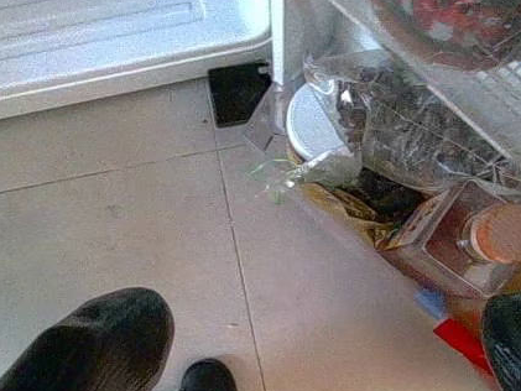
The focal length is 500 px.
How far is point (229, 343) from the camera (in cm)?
67.4
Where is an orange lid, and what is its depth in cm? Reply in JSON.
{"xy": [508, 229], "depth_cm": 40.0}
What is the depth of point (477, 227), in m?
0.406
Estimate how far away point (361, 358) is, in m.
0.652
